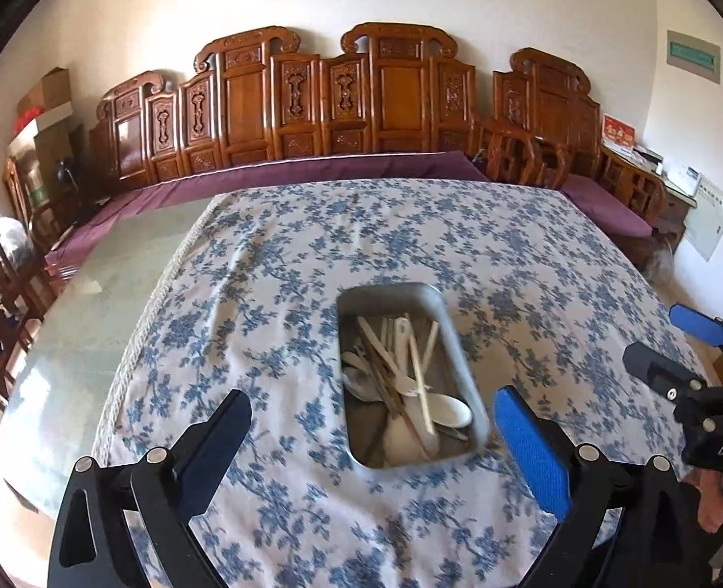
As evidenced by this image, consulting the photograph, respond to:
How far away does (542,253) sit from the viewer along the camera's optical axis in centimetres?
50.3

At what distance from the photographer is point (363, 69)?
42.29 inches

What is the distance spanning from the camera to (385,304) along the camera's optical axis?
1.241ft

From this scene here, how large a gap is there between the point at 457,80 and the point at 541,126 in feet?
1.630

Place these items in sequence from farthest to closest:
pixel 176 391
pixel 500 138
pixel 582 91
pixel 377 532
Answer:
pixel 582 91 → pixel 500 138 → pixel 176 391 → pixel 377 532

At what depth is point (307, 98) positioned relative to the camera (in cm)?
113.5

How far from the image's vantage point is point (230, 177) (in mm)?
1135

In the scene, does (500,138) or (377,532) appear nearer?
(377,532)

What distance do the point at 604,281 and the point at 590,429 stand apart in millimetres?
335

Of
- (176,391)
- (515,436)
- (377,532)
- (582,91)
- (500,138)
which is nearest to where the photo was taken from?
(515,436)

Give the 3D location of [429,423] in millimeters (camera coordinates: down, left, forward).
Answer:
(123, -64, 263)

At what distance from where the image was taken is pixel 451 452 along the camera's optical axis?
259 mm

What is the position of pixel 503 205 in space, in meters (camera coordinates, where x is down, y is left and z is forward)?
(-0.215, -0.338, 0.647)

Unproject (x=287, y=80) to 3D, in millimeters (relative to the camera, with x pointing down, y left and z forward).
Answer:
(-961, 342, 1084)

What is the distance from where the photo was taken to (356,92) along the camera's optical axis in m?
1.129

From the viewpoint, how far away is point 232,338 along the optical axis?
371mm

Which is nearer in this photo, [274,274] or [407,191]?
[274,274]

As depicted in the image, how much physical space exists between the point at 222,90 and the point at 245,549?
1587 mm

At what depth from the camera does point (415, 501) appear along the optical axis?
0.738 ft

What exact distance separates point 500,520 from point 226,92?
164.5 centimetres

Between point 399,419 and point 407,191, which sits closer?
point 399,419

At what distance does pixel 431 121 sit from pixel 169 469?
145.7 cm

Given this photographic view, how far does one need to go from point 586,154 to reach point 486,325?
5.244 feet
